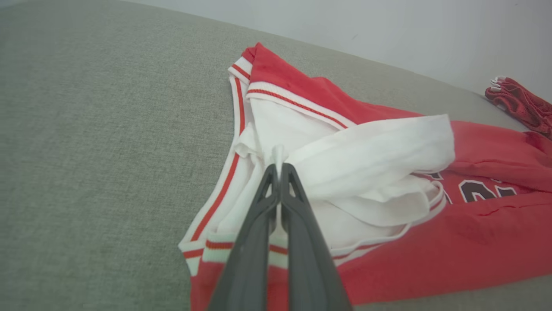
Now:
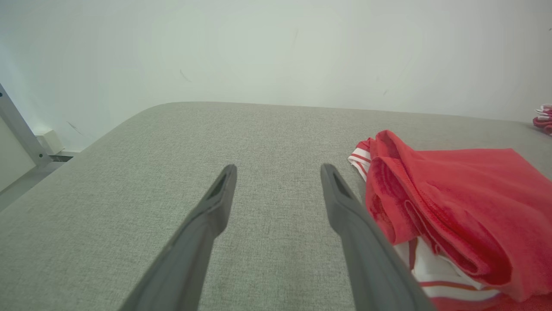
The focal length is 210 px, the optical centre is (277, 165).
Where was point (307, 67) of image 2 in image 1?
out of view
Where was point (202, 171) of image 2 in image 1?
[98, 82]
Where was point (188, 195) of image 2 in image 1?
[67, 113]
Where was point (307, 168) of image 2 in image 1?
hidden
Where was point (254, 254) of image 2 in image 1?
[164, 204]
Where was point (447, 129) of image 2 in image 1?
[413, 82]
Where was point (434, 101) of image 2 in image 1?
[399, 58]
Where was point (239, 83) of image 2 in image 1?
out of view
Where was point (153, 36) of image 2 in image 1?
out of view
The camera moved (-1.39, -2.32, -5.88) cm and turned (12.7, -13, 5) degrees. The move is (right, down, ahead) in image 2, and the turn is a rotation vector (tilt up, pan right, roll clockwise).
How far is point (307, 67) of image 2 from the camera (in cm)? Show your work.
Match in image 1: out of view, so can't triangulate
Estimated depth ~ 57.3 cm
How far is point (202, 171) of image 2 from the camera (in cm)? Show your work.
Match in image 1: (98, 82)
Lens distortion: too large to triangulate
Estimated depth ~ 25.7 cm
